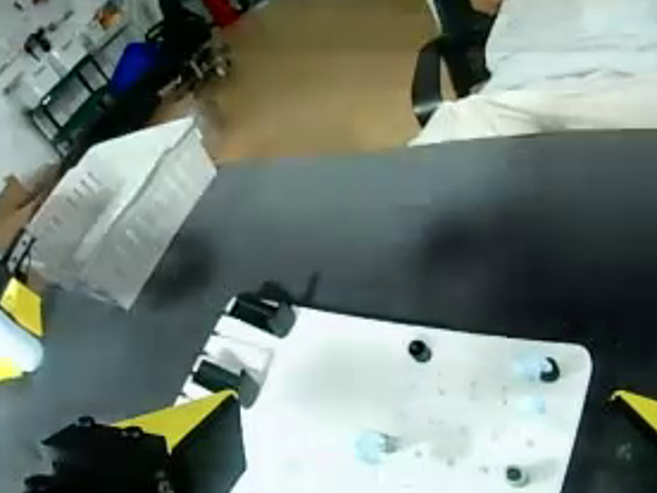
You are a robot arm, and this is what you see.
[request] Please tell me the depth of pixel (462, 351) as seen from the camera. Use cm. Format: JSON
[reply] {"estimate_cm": 28.8}
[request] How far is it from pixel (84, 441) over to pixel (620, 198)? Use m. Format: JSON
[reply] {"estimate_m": 0.330}
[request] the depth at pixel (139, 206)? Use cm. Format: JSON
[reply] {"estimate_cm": 54.8}
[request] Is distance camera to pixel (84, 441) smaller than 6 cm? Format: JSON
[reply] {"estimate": false}
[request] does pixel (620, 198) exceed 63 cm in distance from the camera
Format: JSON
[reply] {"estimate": false}
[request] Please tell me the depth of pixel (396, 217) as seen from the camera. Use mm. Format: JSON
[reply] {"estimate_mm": 407}
